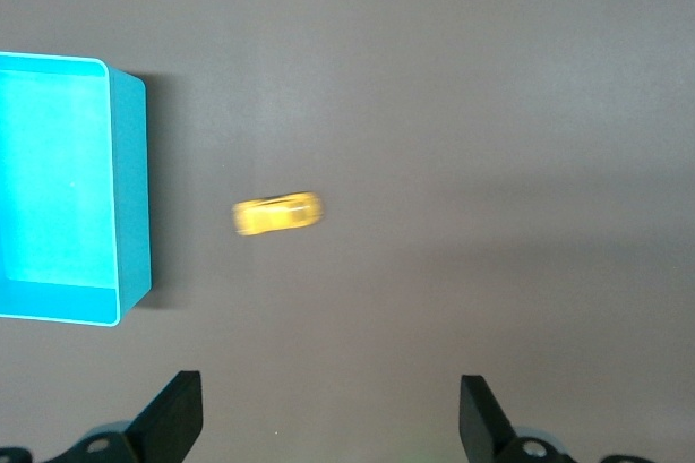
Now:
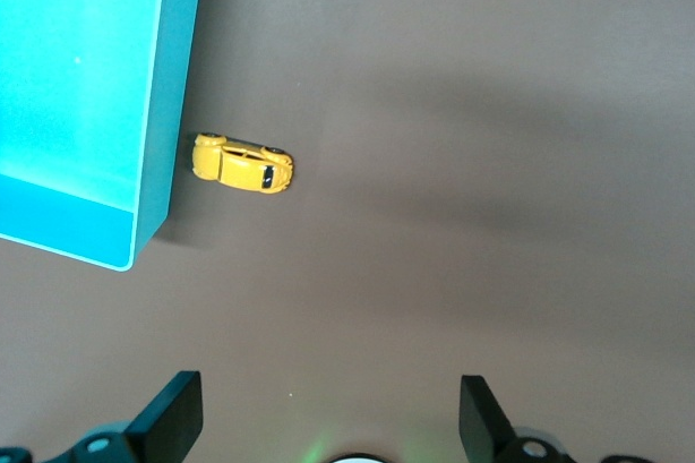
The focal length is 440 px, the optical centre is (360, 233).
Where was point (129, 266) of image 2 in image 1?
[118, 321]
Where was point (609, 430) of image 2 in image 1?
[578, 412]
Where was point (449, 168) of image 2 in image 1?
[352, 203]
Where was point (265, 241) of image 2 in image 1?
[228, 295]
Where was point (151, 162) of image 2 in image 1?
[125, 244]
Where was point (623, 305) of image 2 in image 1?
[535, 285]
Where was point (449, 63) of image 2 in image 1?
[327, 129]
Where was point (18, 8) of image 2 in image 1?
[33, 164]
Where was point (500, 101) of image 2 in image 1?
[373, 145]
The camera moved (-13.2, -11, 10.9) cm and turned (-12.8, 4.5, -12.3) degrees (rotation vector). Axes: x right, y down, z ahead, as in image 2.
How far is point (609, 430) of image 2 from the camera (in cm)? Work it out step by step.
Match in image 1: (578, 412)
Lens distortion: small
Without the rotation = (578, 412) rotated by (12.8, -4.5, 12.3) degrees = (495, 336)
Parallax in x = 495 - 609 = -114 px
Pixels from centre = 495 - 360 = 135 px
Depth = (focal length * move right - pixels from centre * move ahead) / parallax = (440 * (-13.2) - 135 * 10.9) / (-114) = (-5808 - 1471.5) / (-114) = -7279.5 / (-114) = 63.9 cm
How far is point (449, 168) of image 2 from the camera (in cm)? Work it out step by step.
Match in image 1: (352, 203)
Lens distortion: small
Without the rotation = (352, 203) rotated by (12.8, -4.5, 12.3) degrees = (334, 96)
Parallax in x = 334 - 449 = -115 px
Pixels from centre = 334 - 360 = -26 px
Depth = (focal length * move right - pixels from centre * move ahead) / parallax = (440 * (-13.2) - (-26) * 10.9) / (-115) = (-5808 - (-283.4)) / (-115) = -5524.6 / (-115) = 48.0 cm
